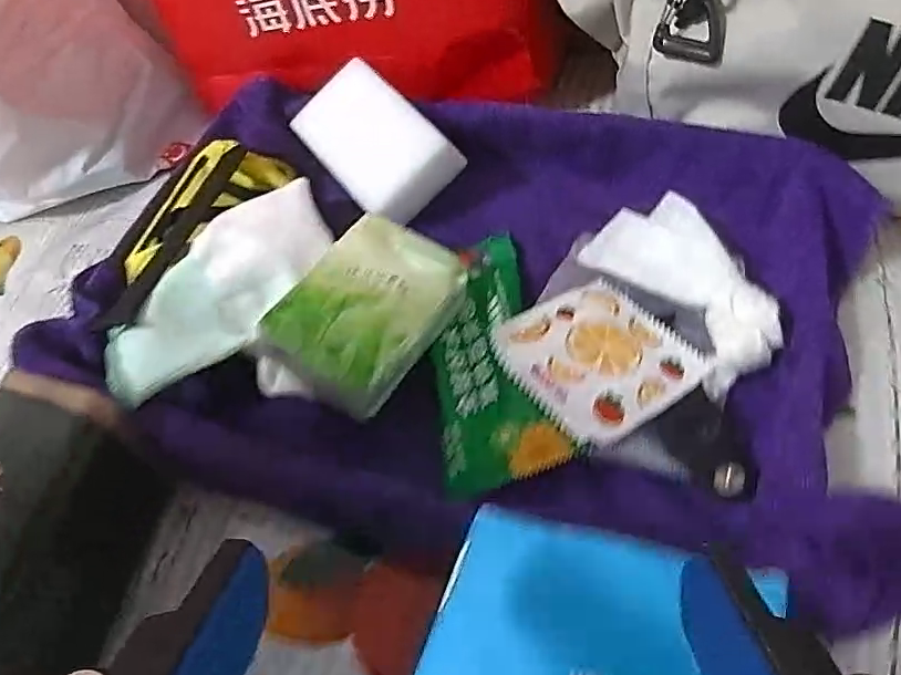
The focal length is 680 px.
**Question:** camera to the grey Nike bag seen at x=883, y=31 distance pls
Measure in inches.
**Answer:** Maybe 8.8in.

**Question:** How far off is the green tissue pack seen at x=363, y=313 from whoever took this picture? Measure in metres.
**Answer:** 0.245m.

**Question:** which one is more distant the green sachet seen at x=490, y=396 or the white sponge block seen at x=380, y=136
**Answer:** Looks like the white sponge block.

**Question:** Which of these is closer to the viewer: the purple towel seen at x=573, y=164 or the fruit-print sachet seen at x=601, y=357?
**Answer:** That's the fruit-print sachet.

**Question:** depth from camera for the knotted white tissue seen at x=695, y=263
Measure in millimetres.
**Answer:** 258mm, roughly.

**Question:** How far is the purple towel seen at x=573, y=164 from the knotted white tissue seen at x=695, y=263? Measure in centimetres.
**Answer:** Best guess: 9.5cm.

